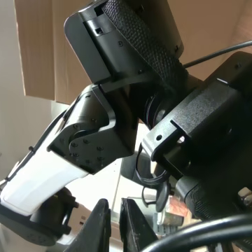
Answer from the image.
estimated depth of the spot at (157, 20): 15.5 cm
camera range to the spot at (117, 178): 312.0 cm
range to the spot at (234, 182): 9.3 cm
